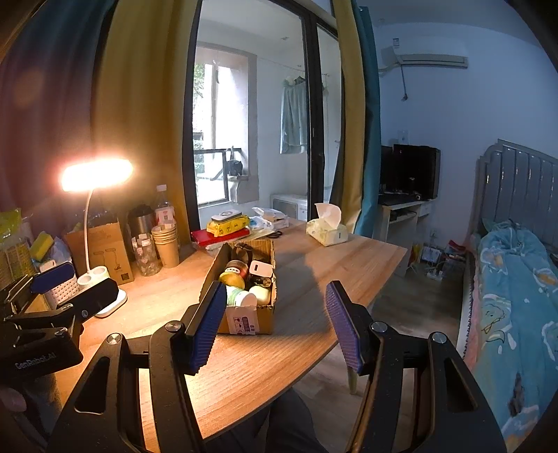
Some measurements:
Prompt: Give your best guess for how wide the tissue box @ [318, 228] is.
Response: Somewhere near 0.068 m.

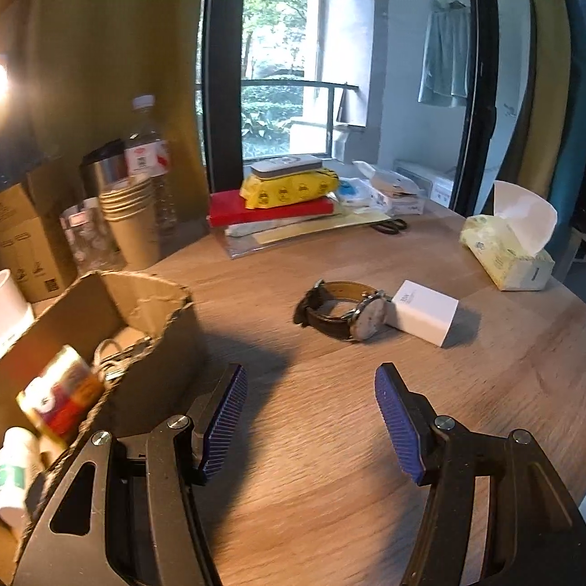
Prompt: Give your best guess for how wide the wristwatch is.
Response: Somewhere near 0.074 m.

